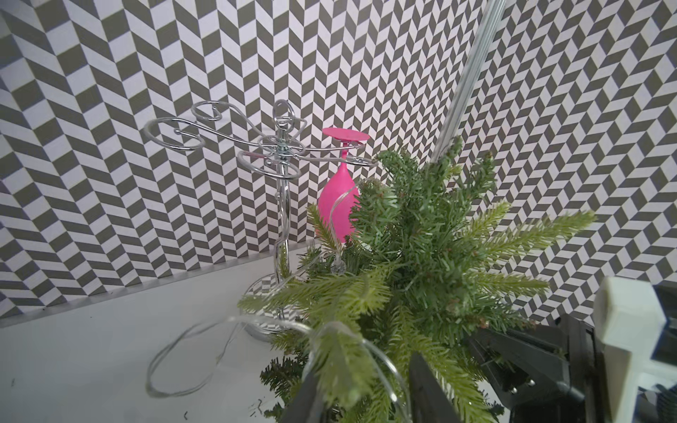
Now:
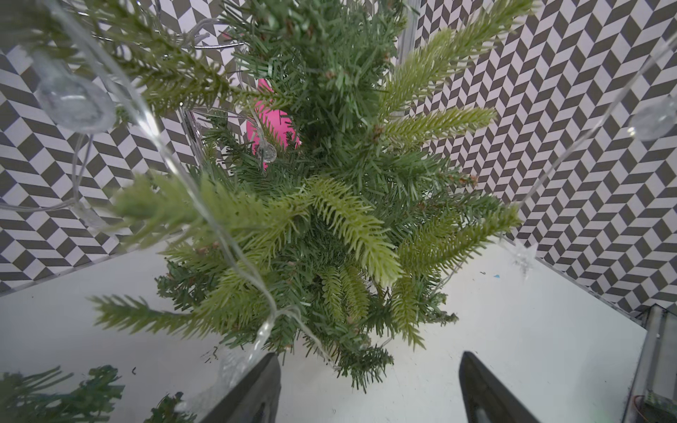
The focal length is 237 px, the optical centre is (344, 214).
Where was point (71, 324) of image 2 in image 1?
[124, 359]
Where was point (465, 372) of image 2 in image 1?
on the gripper
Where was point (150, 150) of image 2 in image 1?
[217, 195]
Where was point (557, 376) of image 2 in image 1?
out of view
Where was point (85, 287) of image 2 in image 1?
[136, 318]
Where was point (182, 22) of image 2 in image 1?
[274, 96]
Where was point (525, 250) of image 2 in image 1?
hidden
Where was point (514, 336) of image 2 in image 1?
out of view
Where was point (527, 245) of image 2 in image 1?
hidden
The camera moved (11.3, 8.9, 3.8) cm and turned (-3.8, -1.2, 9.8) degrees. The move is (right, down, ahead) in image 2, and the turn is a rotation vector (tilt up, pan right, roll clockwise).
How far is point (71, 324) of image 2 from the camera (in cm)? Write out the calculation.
Match in image 1: (124, 359)
Lens distortion: small, but non-square pixels can throw off triangulation
Depth by eye ≈ 35.5 cm
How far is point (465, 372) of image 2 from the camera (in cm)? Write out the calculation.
Match in image 1: it moves with the camera, so can't triangulate
Depth by eye ≈ 8.1 cm
